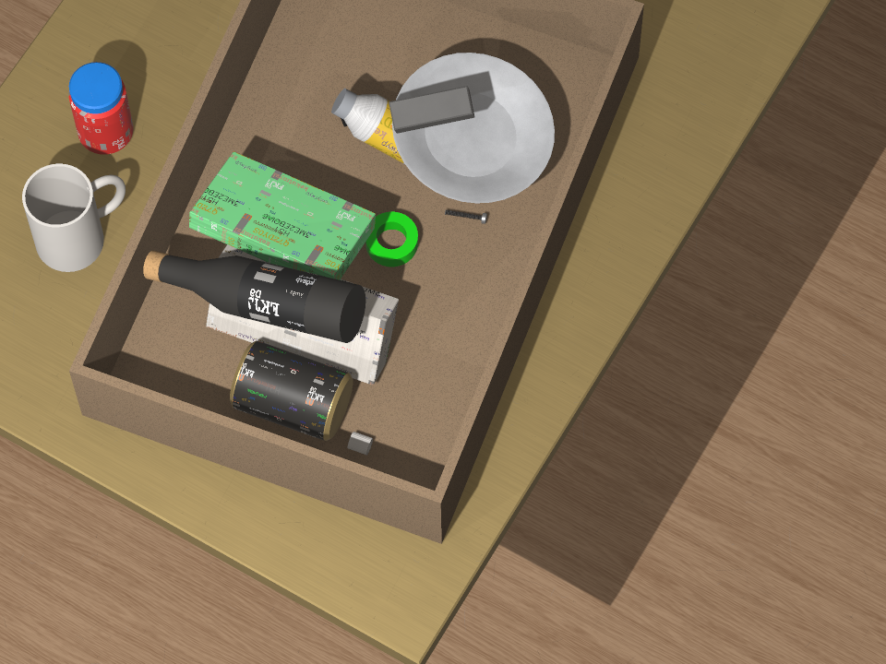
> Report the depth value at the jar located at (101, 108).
341 centimetres
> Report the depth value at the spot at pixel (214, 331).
343 centimetres
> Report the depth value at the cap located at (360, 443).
335 centimetres
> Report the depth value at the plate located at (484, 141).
346 centimetres
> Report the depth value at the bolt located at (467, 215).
347 centimetres
